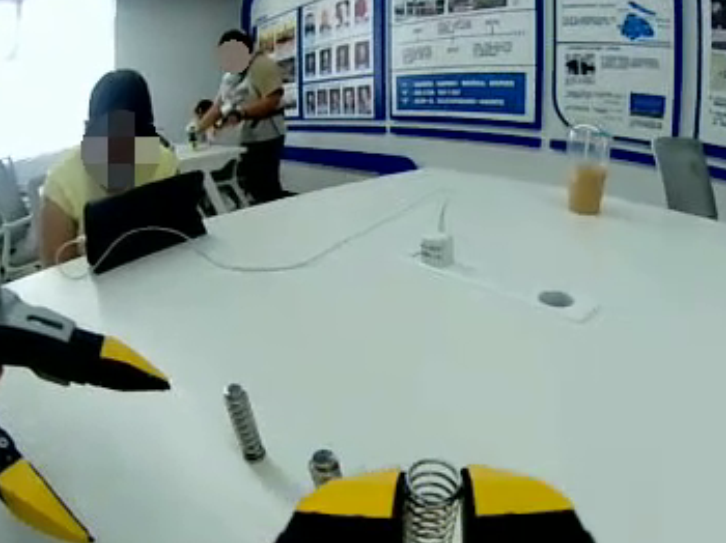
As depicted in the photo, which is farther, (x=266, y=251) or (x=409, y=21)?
(x=409, y=21)

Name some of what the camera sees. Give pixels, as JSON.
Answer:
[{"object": "spring", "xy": [430, 508]}]

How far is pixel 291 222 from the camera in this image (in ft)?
2.601

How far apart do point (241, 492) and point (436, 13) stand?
2816 millimetres

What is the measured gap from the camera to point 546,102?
204.4 cm

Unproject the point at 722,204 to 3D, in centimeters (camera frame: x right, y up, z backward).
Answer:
(161.4, 31.0, -146.9)

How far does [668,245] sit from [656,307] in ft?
0.855

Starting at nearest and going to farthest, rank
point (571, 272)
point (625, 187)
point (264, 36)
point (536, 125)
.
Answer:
point (571, 272) → point (625, 187) → point (536, 125) → point (264, 36)

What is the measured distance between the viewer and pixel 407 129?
2906 mm

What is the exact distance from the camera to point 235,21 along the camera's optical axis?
4315 millimetres

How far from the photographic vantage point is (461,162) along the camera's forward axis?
2643 mm

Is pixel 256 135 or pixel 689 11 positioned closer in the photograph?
pixel 689 11

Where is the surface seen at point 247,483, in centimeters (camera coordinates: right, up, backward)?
(-7.8, -13.4, -25.0)

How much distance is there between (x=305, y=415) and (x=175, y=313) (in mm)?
251

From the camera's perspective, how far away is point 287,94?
3.957 meters

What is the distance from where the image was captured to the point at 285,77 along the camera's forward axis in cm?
390.2

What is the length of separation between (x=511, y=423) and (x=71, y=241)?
93.7 cm

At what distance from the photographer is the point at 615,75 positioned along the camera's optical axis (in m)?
1.692
